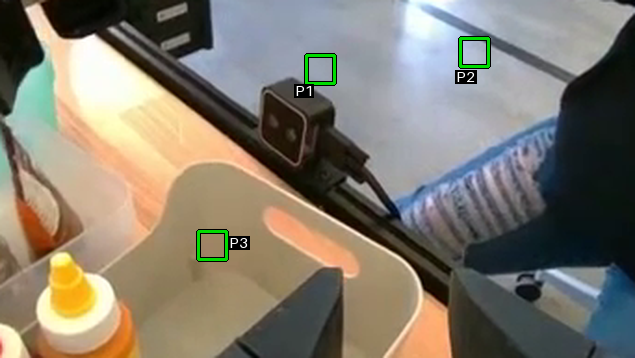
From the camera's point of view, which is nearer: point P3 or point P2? Point P3.
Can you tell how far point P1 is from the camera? 204.2 cm.
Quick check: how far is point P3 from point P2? 201.6 cm.
